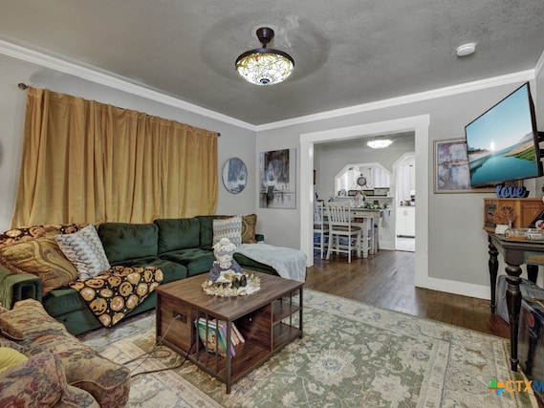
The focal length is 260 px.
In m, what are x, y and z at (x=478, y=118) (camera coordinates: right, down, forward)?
(2.05, -0.85, 2.66)

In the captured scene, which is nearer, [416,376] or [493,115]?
[416,376]

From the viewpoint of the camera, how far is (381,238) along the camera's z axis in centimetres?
618

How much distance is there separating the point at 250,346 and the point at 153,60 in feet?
9.06

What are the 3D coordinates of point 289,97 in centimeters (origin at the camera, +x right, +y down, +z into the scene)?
(23, -143, 357)

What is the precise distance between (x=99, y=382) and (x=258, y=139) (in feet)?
14.9

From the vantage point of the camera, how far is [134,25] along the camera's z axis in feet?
6.82

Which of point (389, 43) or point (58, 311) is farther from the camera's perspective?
point (389, 43)

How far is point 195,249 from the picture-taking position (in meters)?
3.40

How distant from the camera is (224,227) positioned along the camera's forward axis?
11.9 ft

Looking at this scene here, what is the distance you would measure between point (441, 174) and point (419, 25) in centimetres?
185

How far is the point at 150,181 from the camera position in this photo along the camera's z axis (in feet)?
10.9

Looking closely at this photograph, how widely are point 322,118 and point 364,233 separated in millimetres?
2344

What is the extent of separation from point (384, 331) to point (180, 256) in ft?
7.23

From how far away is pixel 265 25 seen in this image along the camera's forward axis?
6.79 ft

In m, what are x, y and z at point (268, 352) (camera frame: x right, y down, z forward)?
(-0.03, 1.02, 1.82)

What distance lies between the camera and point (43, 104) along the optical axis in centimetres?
248

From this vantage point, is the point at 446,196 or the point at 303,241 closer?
the point at 446,196

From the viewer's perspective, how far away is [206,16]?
1982mm

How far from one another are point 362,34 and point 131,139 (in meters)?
2.69

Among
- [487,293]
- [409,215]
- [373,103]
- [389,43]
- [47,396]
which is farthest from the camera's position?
[409,215]

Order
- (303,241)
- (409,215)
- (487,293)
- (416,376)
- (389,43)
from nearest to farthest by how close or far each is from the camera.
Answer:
(416,376) → (389,43) → (487,293) → (303,241) → (409,215)

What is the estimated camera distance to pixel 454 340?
6.91 feet
